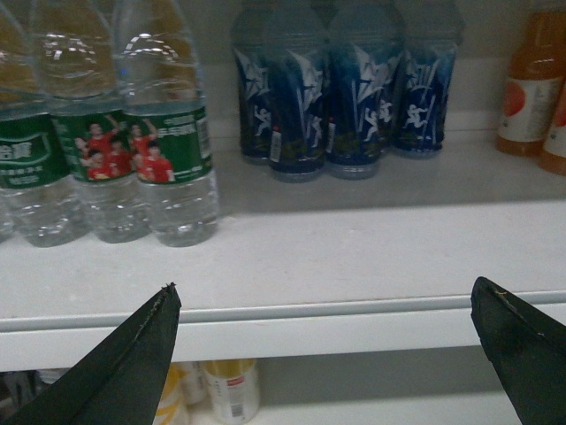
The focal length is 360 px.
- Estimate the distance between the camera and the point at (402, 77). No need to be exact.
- 18 inches
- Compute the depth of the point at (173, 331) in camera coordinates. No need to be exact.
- 4 inches
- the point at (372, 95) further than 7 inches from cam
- Yes
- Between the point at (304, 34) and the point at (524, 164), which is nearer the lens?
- The point at (304, 34)
